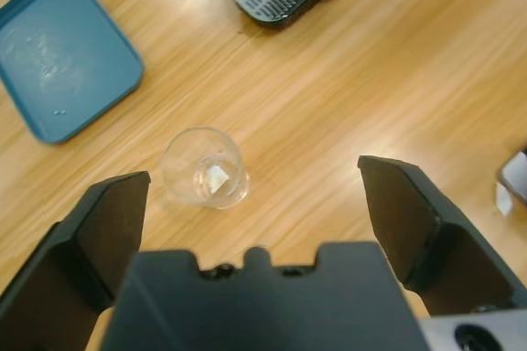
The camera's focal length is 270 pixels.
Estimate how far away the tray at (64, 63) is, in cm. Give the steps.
Actual size ~ 16.9 cm
Opposite edges: (8, 93), (108, 16)
Size in the image = sqrt((108 - 8)**2 + (93 - 16)**2) = 126 px
Distance = focal length * actual size / size in the image = 270 * 16.9 / 126 = 36.2 cm
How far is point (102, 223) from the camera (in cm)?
8.5
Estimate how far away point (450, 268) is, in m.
0.074
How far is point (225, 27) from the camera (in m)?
0.348
